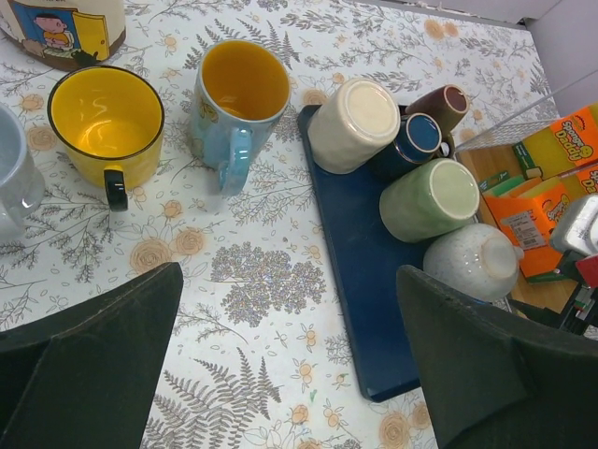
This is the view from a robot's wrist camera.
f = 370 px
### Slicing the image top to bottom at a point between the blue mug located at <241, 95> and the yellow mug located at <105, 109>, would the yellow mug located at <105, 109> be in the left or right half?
left

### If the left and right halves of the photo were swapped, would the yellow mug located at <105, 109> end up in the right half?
yes

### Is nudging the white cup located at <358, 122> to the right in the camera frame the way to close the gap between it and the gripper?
no

